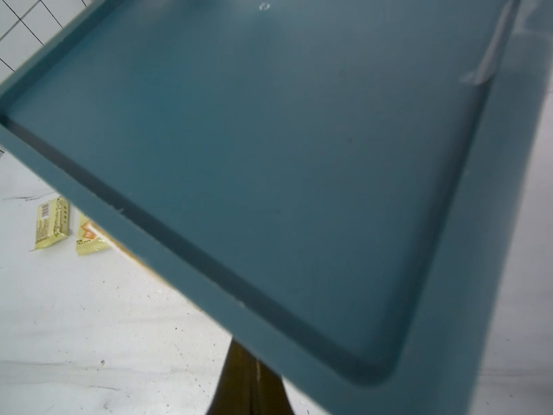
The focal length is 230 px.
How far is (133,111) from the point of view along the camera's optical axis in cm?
9.0

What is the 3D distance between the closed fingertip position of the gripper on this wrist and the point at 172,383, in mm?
208

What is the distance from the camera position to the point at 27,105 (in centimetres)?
9.6

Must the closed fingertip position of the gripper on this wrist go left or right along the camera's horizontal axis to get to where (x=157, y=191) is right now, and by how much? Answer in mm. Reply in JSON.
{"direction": "left", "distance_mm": 31}

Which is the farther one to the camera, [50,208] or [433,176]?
[50,208]

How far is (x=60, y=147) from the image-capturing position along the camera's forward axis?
0.085 meters

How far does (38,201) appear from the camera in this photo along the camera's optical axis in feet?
1.106

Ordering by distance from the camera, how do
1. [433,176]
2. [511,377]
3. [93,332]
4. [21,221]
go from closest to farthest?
[433,176], [511,377], [93,332], [21,221]

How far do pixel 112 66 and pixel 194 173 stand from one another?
7.7 cm

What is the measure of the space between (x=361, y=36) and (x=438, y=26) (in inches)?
1.00

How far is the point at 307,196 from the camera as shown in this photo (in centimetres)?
6.9

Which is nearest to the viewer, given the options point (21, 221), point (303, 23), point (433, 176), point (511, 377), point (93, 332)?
point (433, 176)

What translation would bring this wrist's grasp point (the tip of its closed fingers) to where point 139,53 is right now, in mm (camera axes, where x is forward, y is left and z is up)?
(9, 56, 119)

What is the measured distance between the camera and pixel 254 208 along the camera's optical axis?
7.0cm

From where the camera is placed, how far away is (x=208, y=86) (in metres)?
0.091

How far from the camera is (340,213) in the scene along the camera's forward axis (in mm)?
66

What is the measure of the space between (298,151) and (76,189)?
7.3 cm

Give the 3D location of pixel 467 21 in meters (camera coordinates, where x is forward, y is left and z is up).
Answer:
(0.088, -0.065, 0.060)

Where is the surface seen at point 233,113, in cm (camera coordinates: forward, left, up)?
(8.5, 1.6, 3.2)

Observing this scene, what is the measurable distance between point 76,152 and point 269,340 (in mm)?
96

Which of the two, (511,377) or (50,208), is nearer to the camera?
(511,377)

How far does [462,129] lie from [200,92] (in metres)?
0.088

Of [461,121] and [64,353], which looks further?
[64,353]

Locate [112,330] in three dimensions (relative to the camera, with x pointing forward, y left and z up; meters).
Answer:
(0.255, 0.194, -0.135)

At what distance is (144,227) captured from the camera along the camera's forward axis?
0.229 feet

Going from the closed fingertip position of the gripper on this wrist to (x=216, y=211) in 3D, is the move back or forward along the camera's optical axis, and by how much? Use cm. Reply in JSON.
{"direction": "back", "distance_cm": 2.4}

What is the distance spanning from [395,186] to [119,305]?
322 millimetres
